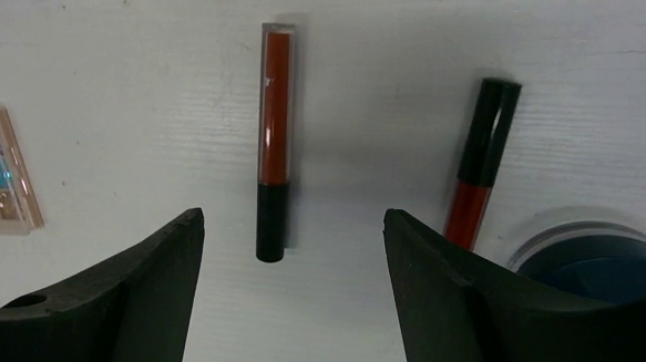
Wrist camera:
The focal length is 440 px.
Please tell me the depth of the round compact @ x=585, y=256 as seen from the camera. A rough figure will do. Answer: 14 centimetres.
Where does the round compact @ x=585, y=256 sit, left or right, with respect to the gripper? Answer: Right.
